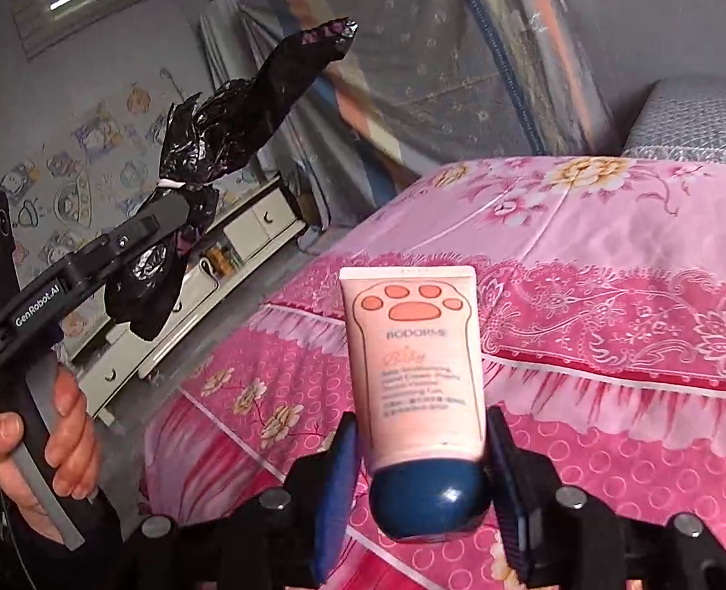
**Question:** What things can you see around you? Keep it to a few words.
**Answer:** Cream tube, bed, black plastic bag, handheld gripper, curtain, white drawers

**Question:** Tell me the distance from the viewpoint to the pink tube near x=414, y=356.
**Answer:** 4.6 in

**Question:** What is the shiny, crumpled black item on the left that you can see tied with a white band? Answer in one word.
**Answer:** Bag

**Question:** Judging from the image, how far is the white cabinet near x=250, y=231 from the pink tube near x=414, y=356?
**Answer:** 100.8 in

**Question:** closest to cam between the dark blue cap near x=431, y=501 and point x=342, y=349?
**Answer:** The dark blue cap near x=431, y=501

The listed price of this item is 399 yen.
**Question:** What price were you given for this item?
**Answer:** The price I was given is 399 yen.

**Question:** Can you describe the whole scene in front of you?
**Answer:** I'm in a bedroom, with a pale pink tube of cream between my gripper's jaws above a bed with a pink floral cover. On the left, a hand holds another gripper that has a black plastic bag in its grip. Behind them are a low white unit with drawers, a wall with cartoon pictures and a long grey curtain with coloured stripes.

